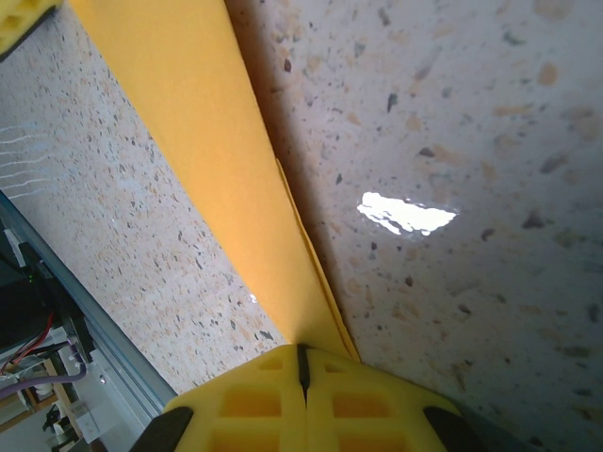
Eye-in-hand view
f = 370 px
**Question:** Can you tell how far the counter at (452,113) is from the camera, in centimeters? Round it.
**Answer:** 5 centimeters

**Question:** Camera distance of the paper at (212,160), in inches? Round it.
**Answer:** 4 inches

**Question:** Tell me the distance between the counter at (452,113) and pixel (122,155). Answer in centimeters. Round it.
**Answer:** 12 centimeters

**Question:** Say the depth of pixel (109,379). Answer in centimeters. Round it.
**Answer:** 35 centimeters

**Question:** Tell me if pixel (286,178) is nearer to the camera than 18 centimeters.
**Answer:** Yes

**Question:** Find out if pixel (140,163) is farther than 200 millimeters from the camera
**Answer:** No

